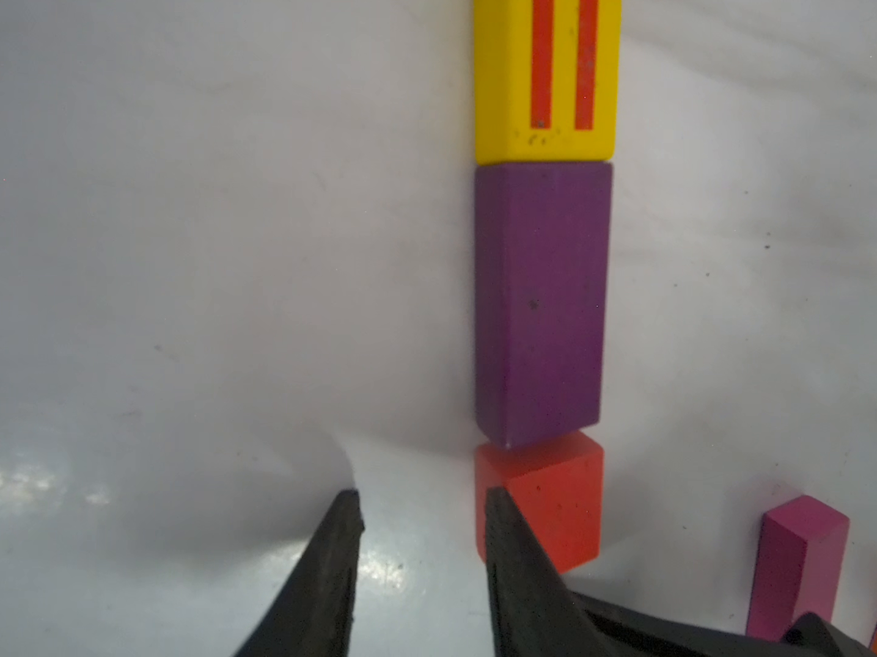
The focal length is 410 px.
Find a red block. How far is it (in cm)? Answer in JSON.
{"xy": [549, 475], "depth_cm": 9.5}
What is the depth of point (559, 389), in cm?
9.5
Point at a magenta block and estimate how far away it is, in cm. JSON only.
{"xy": [805, 528], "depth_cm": 15.6}
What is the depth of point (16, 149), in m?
0.065
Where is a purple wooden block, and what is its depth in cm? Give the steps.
Location: (541, 205)
Endpoints: (543, 163), (543, 439)
Size in pixels = 439 - 163 = 276 px
Real size ≈ 5.8 cm
Distance from the camera = focal length · real size / size in pixels = 410 · 5.8 / 276 = 8.6 cm
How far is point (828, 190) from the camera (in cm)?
14.2
